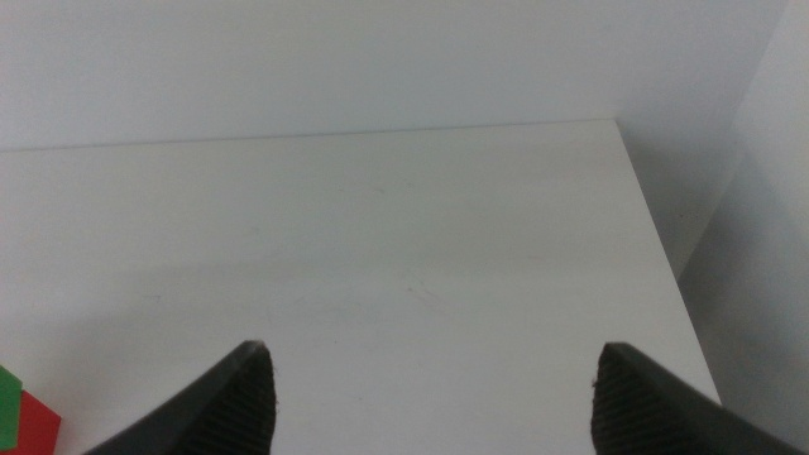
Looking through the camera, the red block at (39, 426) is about 41.7 cm away.
